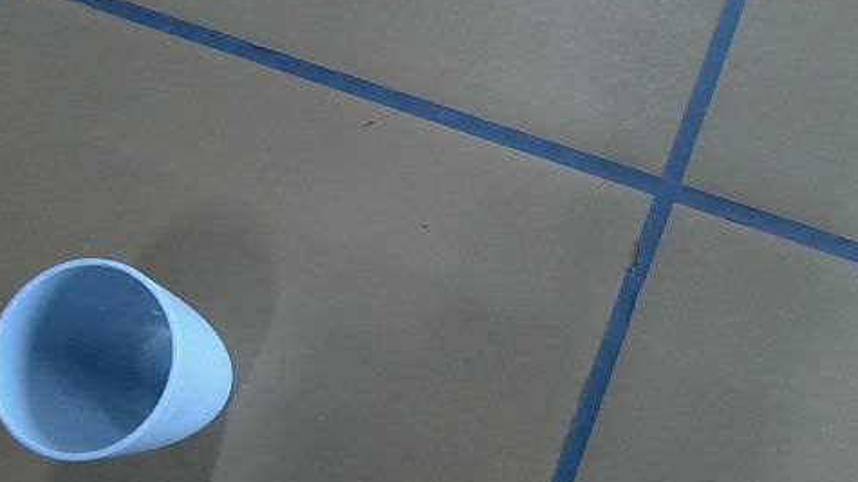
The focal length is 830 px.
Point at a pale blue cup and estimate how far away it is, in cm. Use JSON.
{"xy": [107, 369], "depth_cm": 41.4}
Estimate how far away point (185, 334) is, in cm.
34.0
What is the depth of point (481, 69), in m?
0.448
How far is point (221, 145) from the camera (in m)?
0.452
